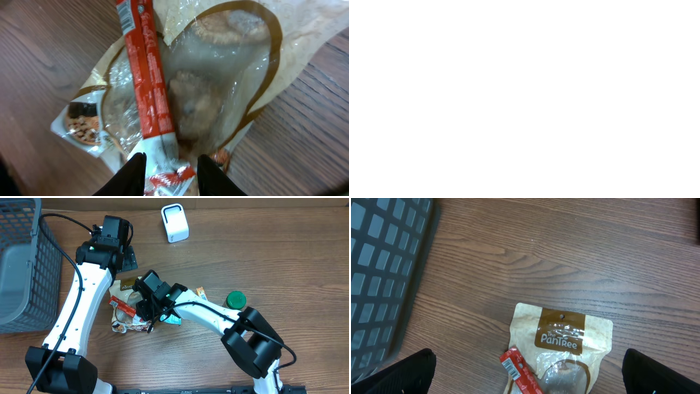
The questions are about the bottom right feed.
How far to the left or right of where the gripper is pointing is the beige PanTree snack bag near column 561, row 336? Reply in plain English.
It's 2.2 inches to the right.
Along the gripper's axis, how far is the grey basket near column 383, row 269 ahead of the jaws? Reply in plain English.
Approximately 6.2 inches.
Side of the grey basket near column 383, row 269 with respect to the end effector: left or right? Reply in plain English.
Left, no doubt.
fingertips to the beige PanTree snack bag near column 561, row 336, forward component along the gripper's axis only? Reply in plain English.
5.9 inches in the pointing direction.
